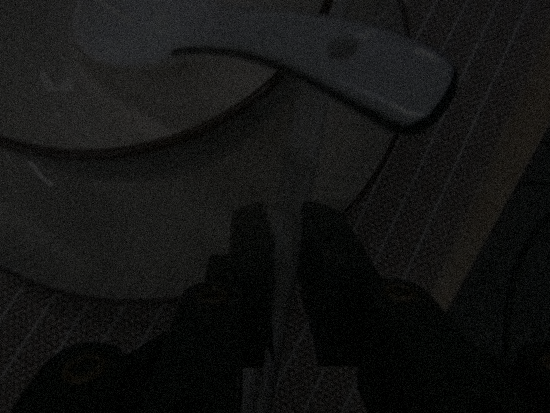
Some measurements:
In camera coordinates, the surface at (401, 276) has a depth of 15.0 centimeters.
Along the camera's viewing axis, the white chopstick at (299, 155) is 11.5 centimeters out.
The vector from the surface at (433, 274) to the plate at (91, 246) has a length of 13.0 centimeters.
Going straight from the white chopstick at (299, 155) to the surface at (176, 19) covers 6.3 centimeters.
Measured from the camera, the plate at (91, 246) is 12.8 centimeters away.
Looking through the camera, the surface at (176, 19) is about 12.3 centimeters away.
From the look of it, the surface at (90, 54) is 12.4 centimeters from the camera.
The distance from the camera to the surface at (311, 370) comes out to 13.9 centimeters.
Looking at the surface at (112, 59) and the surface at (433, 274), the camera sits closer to the surface at (112, 59).
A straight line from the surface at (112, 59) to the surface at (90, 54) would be 1.0 centimeters long.
